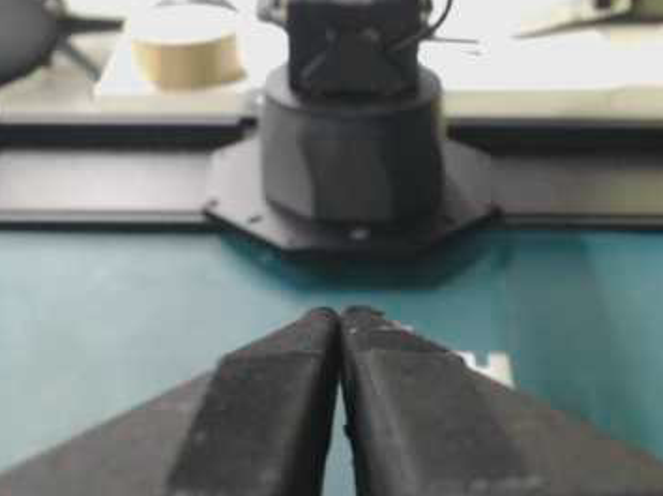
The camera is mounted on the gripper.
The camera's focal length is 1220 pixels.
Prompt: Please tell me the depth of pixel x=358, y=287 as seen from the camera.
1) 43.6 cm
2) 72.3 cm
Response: 2)

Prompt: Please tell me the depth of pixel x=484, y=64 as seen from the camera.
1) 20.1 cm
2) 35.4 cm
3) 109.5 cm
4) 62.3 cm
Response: 3)

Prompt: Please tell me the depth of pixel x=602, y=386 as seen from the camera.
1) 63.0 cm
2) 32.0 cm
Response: 1)

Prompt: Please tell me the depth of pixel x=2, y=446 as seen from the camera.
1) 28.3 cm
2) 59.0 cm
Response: 2)

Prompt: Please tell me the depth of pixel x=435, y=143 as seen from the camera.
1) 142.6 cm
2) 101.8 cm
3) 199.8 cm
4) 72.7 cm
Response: 4)

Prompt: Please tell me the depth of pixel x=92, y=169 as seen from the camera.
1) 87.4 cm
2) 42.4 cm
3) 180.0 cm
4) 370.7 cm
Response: 1)

